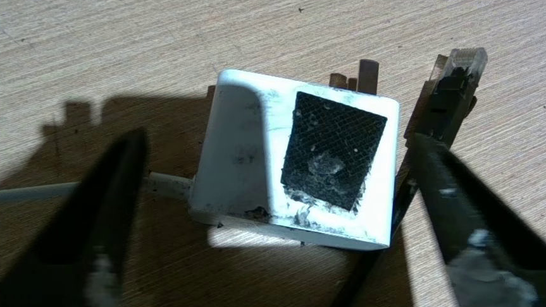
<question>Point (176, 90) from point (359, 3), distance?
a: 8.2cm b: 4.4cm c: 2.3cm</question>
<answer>a</answer>
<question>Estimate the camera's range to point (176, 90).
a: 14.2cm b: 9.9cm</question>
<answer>a</answer>
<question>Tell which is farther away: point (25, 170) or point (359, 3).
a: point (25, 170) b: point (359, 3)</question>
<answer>b</answer>
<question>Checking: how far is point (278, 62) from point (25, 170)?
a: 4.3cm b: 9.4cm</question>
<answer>b</answer>
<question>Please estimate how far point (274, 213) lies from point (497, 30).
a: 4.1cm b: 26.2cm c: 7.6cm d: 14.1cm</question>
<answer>d</answer>
